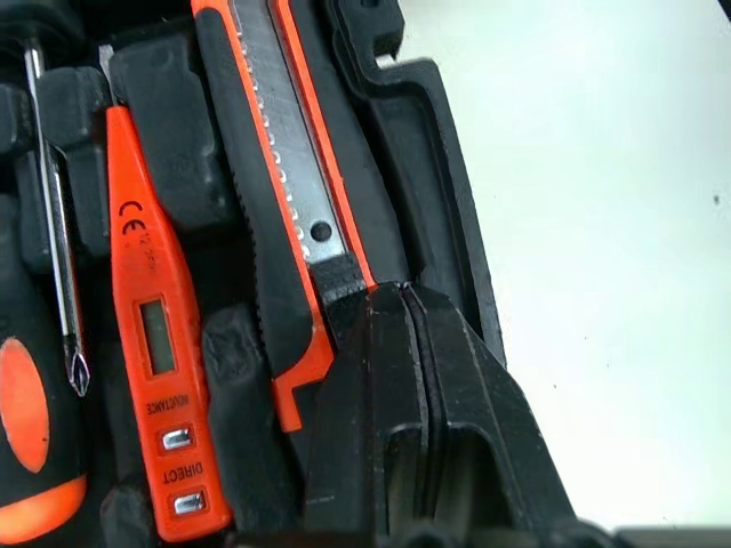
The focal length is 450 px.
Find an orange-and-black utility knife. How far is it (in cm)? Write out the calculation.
Location: (288, 179)
Opposite edges: (252, 231), (350, 210)
Size in the image = √((350 - 252)² + (231 - 210)²) = 100 px
True size ≈ 2.2 cm
Depth = focal length · true size / size in the image = 450 · 2.2 / 100 = 9.9 cm
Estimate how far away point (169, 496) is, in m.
0.089
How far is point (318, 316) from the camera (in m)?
0.094
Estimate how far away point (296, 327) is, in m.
0.094
